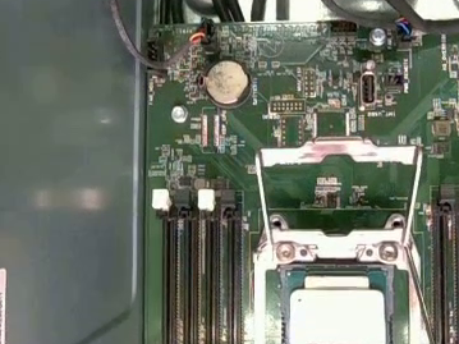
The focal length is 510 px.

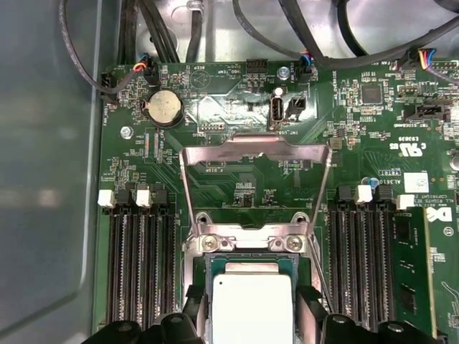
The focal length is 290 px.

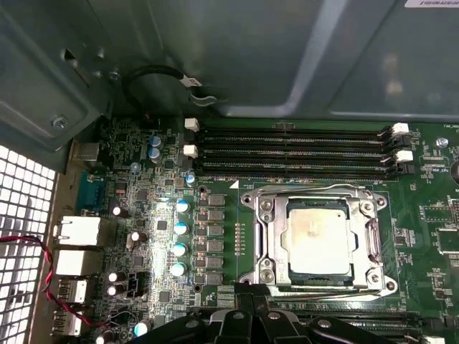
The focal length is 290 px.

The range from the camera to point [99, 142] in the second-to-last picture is 7 in.
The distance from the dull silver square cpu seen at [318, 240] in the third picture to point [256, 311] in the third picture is 3 in.
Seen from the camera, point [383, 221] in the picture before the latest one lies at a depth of 6 in.
